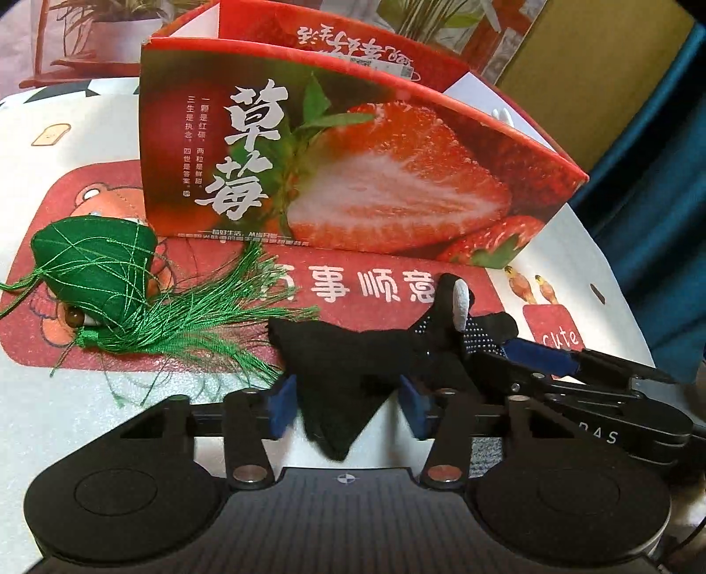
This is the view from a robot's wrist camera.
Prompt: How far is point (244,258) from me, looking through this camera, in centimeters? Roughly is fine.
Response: ~20cm.

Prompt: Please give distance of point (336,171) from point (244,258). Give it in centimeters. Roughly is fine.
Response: ~8cm.

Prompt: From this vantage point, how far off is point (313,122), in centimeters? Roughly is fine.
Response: ~15cm.

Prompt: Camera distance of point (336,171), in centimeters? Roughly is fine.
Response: ~17cm.

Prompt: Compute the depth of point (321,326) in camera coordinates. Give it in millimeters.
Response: ~177mm.

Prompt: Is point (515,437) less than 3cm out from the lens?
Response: No.

